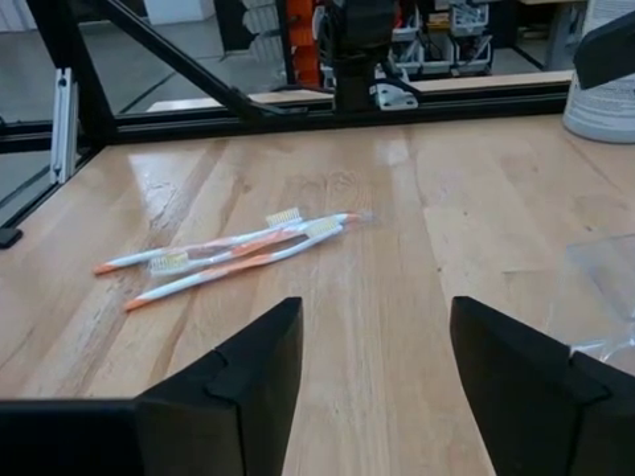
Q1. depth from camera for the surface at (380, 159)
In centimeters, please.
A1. About 49.5 centimeters

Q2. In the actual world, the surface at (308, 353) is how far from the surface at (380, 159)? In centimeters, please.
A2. About 28.5 centimeters

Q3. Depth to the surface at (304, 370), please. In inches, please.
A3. About 10.5 inches

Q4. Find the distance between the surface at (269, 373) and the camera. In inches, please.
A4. About 2.8 inches

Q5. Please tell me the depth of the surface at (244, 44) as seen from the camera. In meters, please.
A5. About 3.635 meters

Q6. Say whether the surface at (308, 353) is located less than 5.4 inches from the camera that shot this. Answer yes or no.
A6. No

